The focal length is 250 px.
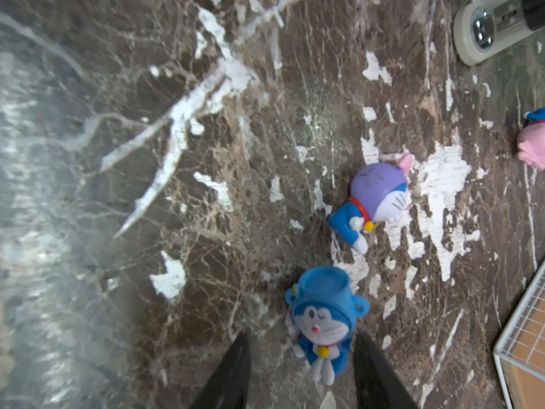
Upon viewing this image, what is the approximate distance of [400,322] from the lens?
0.508ft

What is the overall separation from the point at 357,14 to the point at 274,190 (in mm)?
101

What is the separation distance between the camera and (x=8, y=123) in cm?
8.8

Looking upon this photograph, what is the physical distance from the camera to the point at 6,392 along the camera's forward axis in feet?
0.30

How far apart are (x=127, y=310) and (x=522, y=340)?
11.56 inches

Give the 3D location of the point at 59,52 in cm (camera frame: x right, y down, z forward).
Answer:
(-6.8, -4.6, 9.1)

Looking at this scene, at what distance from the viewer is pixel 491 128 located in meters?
0.18

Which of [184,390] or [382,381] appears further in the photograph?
[184,390]

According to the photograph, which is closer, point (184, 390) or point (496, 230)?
point (184, 390)

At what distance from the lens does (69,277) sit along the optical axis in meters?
0.10

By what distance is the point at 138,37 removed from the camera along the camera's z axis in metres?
0.10

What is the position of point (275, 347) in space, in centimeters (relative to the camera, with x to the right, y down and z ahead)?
(0.2, 6.5, 12.4)

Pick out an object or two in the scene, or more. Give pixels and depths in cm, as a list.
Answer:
- blue toy [320,318]: 10.2 cm
- purple-headed toy [379,193]: 11.1 cm

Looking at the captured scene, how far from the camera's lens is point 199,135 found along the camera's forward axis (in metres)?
0.11

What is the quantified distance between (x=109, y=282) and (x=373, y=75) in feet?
0.51

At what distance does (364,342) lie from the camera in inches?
3.28

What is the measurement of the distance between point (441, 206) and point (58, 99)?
206 mm

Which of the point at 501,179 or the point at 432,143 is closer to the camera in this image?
the point at 432,143
